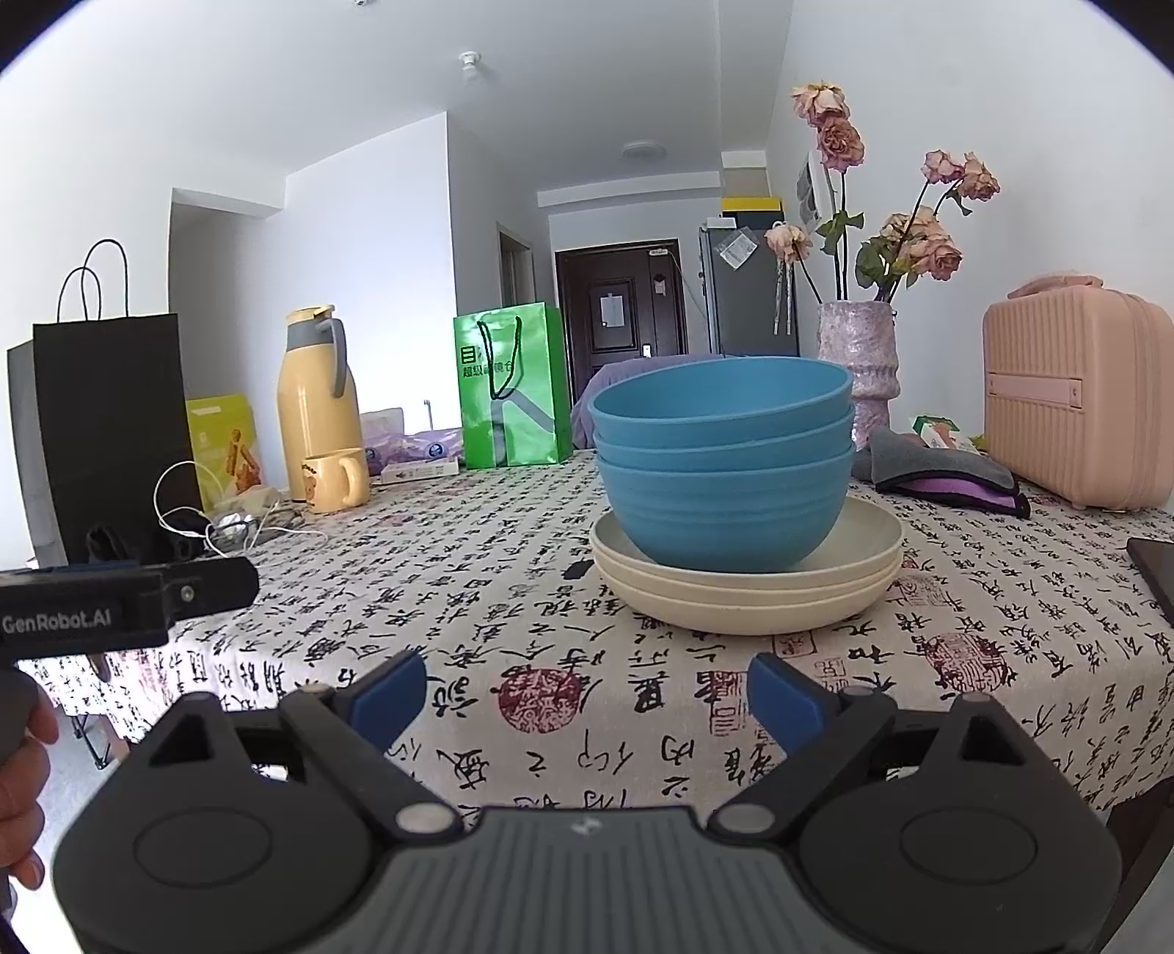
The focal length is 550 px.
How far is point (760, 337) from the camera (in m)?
3.112
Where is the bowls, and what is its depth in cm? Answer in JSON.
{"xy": [723, 470], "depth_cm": 23.5}
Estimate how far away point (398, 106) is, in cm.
238.4
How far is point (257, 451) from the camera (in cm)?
83.1
